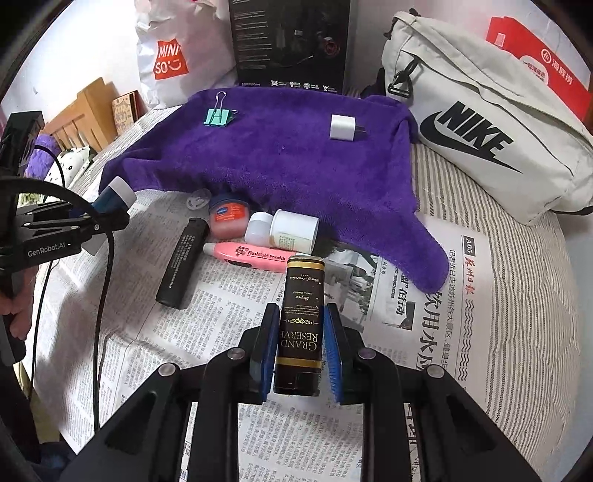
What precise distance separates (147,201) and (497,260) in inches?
15.41

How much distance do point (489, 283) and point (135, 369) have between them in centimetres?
30.4

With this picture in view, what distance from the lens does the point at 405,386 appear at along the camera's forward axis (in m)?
0.064

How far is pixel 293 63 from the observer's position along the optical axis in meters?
0.296

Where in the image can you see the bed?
[518, 259]

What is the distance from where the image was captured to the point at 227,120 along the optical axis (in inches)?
10.78

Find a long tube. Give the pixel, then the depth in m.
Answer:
[182, 263], 0.161 m

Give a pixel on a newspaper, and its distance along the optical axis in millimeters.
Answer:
[229,316], 153 millimeters

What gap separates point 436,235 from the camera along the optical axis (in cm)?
18.1

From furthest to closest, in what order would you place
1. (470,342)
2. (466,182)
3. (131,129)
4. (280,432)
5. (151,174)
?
(131,129)
(466,182)
(151,174)
(470,342)
(280,432)

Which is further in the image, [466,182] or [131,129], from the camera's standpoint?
[131,129]

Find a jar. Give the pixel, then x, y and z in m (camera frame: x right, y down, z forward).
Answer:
[227, 214], at (-0.060, -0.031, 0.175)

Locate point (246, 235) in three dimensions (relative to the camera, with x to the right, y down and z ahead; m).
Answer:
(-0.042, -0.013, 0.169)

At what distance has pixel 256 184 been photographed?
169 mm

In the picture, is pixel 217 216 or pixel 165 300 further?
pixel 217 216

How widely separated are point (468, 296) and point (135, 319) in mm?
277

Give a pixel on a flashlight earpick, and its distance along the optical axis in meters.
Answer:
[256, 256], 0.165 meters

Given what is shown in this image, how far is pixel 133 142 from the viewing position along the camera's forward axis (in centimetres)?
29.9

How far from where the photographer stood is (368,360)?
7.3 cm

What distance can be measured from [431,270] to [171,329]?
0.199m

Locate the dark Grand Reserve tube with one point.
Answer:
(300,323)

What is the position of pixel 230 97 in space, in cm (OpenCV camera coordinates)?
(-11.6, -25.3, 29.5)

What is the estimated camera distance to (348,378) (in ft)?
0.225
